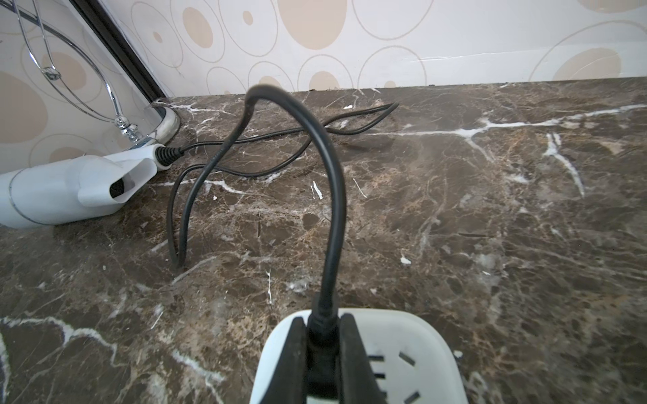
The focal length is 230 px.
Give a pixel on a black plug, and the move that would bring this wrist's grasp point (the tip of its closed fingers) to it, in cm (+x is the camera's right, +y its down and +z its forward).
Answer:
[320, 350], offset (-0.1, -0.2, -1.7)

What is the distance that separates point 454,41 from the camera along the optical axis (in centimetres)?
29.3

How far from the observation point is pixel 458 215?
0.177 m

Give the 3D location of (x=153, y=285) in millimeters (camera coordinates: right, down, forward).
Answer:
(-149, 70, 200)

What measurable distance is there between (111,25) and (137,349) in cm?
58.4

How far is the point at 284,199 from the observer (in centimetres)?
22.9

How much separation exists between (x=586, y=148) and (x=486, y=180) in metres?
0.086

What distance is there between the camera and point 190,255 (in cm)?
21.1

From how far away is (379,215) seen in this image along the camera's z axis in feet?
0.631

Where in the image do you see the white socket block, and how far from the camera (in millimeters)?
(413, 346), 126 millimeters

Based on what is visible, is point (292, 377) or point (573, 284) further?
point (573, 284)

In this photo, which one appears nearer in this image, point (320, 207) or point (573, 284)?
point (573, 284)

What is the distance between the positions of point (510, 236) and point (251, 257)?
0.198 meters

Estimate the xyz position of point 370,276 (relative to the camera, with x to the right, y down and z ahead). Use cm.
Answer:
(3.5, 5.1, 16.3)

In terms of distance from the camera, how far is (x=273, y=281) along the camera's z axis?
0.177 metres

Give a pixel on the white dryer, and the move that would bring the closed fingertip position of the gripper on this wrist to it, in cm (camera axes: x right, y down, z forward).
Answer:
(60, 192), offset (-26.9, -5.9, 13.6)

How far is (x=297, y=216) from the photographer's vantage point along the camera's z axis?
0.212 metres

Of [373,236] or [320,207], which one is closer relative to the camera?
[373,236]

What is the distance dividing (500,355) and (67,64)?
724mm

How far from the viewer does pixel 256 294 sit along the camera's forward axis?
17.4 centimetres
